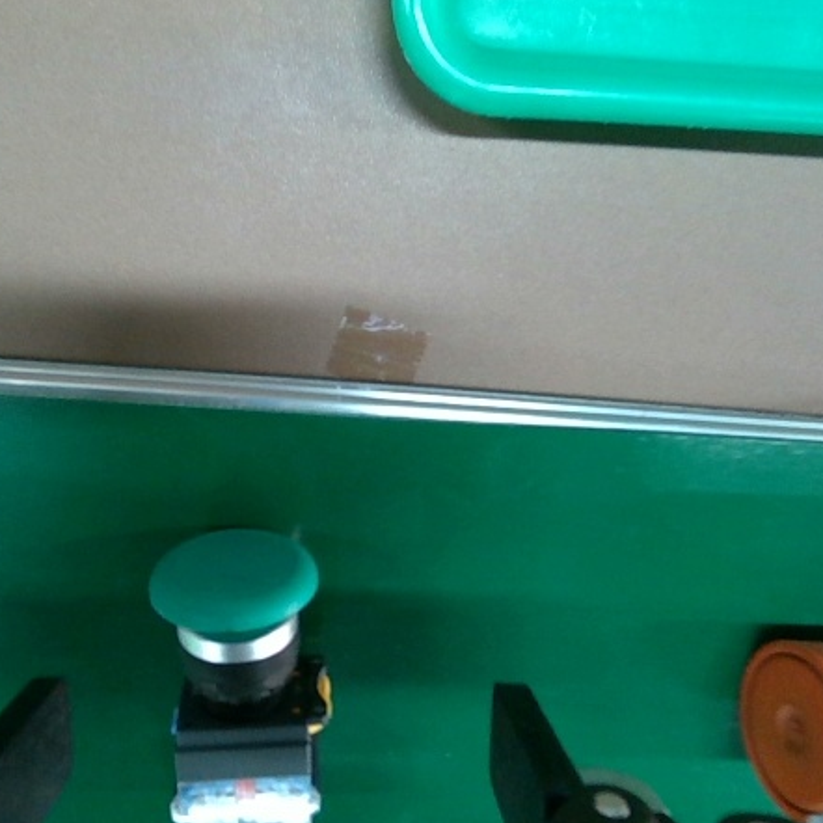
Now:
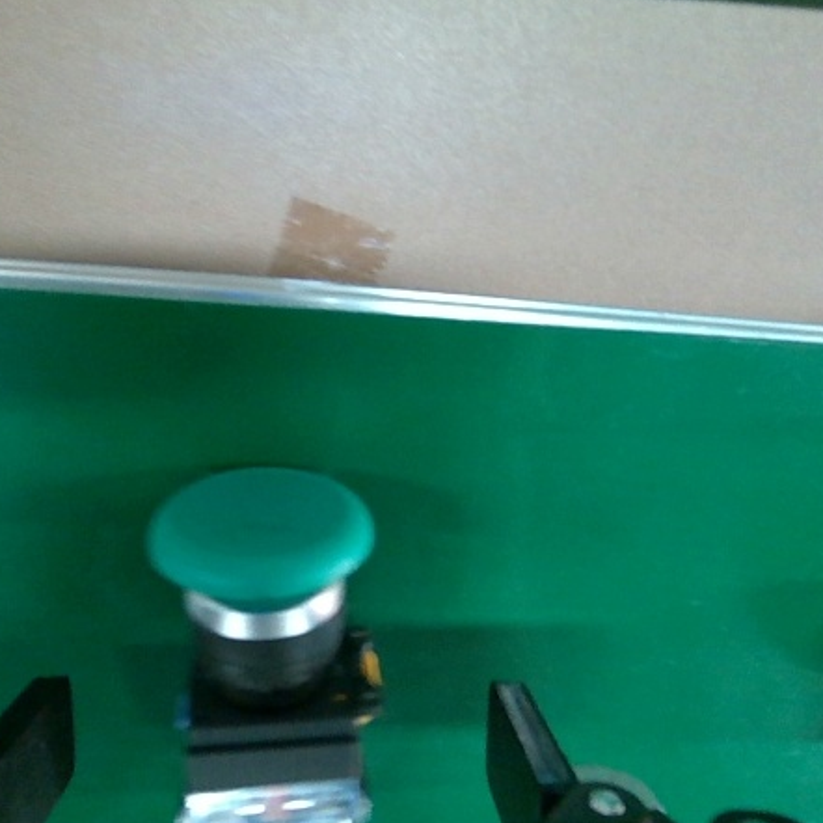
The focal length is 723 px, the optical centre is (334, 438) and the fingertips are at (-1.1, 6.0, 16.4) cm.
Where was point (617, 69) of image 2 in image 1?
[616, 202]
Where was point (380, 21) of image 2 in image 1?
[419, 170]
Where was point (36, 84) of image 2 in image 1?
[146, 222]
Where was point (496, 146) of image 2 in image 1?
[514, 264]
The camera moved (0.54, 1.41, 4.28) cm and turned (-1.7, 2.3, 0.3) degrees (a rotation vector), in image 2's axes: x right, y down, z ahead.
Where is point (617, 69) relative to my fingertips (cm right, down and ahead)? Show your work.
In image 1: (616, 202)
Lens distortion: small
Without the rotation = (616, 202) rotated by (1.7, -2.3, -0.3) degrees = (584, 180)
Disparity in y = 180 - 69 = 111 px
Pixels from centre = 180 - 438 = -258 px
Depth = (focal length × move down - pixels from centre × move ahead) / disparity = (723 × 1.41 - (-258) × 4.28) / 111 = (1019.43 - (-1104.24)) / 111 = 2123.67 / 111 = 19.1 cm
Right of the camera ≈ 7.6 cm
Down from the camera ≈ -9.9 cm
Offset = (right, down, depth) - fingertips = (7.6, -9.9, 19.1) - (-1.1, 6.0, 16.4) = (8.7, -15.9, 2.7) cm
Would the fingertips close on that exact spot? no
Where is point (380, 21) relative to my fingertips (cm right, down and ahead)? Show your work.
In image 1: (419, 170)
Lens distortion: small
Without the rotation = (419, 170) rotated by (1.7, -2.3, -0.3) degrees = (389, 146)
Disparity in y = 146 - 21 = 125 px
Pixels from centre = 146 - 438 = -292 px
Depth = (focal length × move down - pixels from centre × move ahead) / disparity = (723 × 1.41 - (-292) × 4.28) / 125 = (1019.43 - (-1249.76)) / 125 = 2269.19 / 125 = 18.2 cm
Right of the camera = (x - centre x) × depth / focal length = (380 - 334) × 18.2 / 723 = 1.2 cm
Down from the camera = (y - centre y) × depth / focal length = (21 - 438) × 18.2 / 723 = -10.5 cm
Offset = (right, down, depth) - fingertips = (1.2, -10.5, 18.2) - (-1.1, 6.0, 16.4) = (2.3, -16.5, 1.8) cm
Would the fingertips close on that exact spot? no
